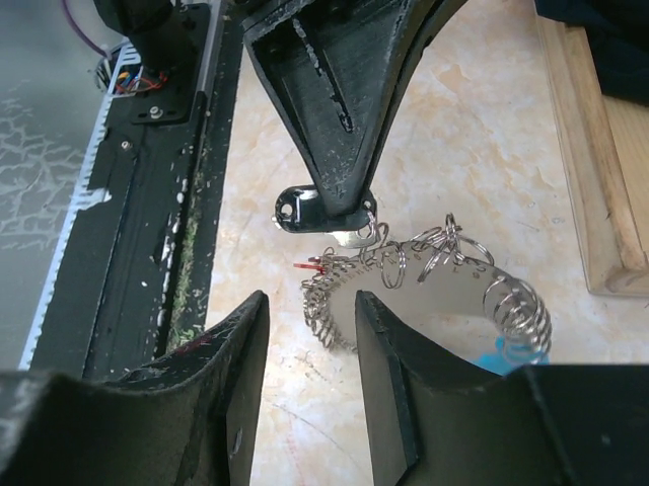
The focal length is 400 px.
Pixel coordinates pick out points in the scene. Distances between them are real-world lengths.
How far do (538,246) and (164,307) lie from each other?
333 millimetres

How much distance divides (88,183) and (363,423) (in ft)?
1.217

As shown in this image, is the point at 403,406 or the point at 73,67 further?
the point at 73,67

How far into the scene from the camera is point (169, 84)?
0.467 meters

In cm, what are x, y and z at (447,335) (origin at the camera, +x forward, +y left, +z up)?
(31.6, -9.8, -7.1)

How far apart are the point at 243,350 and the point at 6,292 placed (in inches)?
15.95

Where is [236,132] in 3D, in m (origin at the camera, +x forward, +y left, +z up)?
(0.434, 0.096, 0.125)

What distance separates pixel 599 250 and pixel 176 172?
1.293ft

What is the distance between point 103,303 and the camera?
366 millimetres

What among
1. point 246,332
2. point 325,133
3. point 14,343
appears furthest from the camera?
point 14,343

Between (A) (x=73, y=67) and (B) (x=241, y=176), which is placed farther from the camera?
(A) (x=73, y=67)

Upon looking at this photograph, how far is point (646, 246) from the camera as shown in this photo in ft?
1.038

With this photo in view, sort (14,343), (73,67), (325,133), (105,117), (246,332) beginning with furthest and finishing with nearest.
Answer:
(73,67) > (105,117) > (14,343) > (325,133) > (246,332)

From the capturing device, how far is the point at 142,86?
47.1 centimetres

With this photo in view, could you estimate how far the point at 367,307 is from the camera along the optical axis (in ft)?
0.427

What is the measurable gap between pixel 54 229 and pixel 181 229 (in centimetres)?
13.5

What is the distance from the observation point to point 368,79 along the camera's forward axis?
6.08 inches

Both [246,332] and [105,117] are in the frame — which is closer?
[246,332]

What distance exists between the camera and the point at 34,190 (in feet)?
1.417

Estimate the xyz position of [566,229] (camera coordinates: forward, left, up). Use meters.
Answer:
(0.338, -0.207, 0.015)

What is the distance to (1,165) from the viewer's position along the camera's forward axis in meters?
0.454

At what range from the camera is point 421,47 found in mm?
162

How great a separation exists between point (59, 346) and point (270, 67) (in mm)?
330
